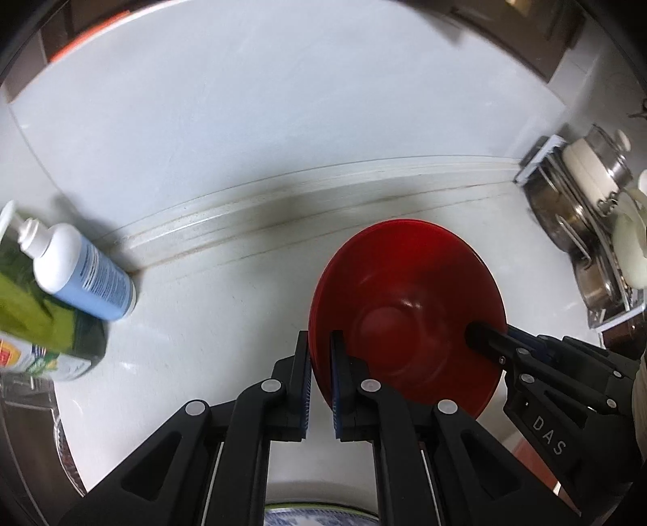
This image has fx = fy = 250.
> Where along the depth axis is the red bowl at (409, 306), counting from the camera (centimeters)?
16.1cm
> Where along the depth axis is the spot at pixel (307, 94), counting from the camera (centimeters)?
16.0cm
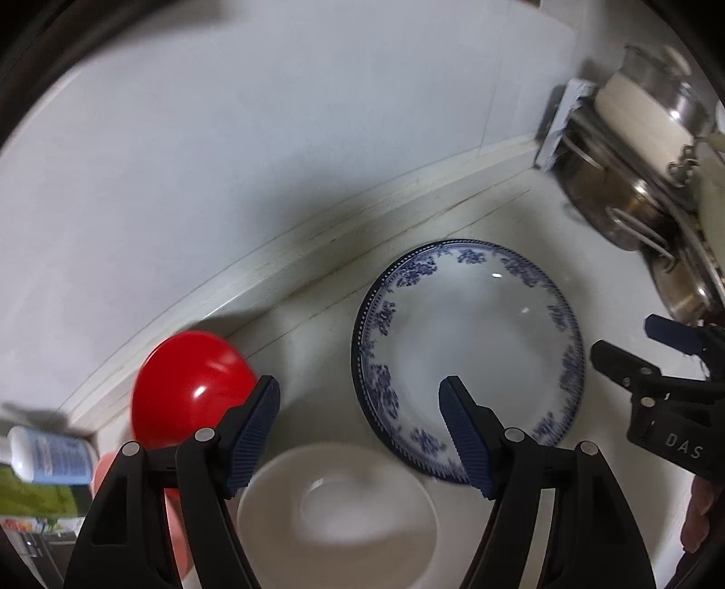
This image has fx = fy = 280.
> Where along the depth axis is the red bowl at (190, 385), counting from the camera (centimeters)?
21.5cm
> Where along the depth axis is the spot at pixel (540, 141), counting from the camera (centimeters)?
29.6cm
